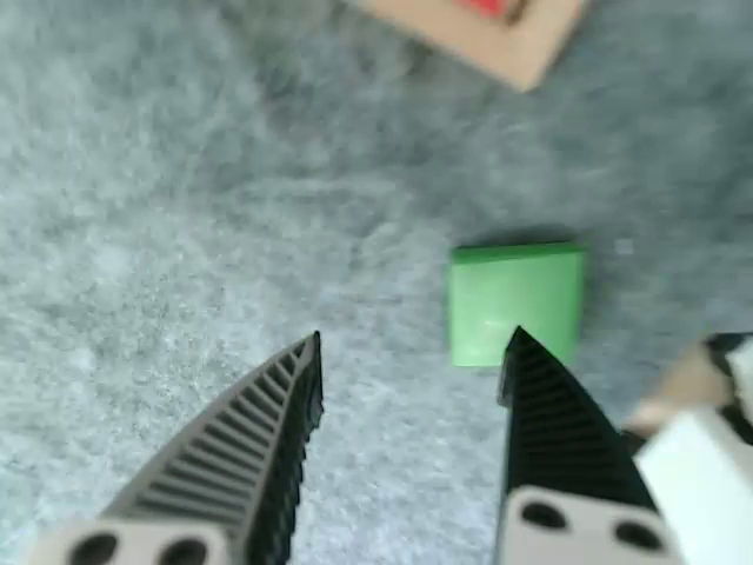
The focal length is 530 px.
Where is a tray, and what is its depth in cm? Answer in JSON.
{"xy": [494, 35], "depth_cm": 12.0}
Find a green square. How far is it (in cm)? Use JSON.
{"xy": [517, 300], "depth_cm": 15.0}
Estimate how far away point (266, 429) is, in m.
0.10
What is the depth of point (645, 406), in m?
0.17
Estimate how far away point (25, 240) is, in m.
0.16
